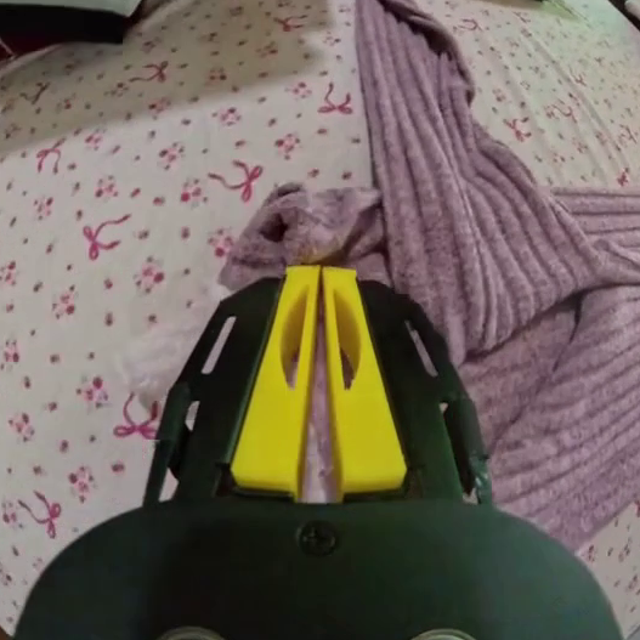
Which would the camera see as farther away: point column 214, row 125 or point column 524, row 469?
That would be point column 214, row 125.
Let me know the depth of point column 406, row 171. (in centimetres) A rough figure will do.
17 centimeters, roughly.
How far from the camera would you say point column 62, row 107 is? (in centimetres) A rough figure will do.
It's roughly 17 centimeters from the lens.
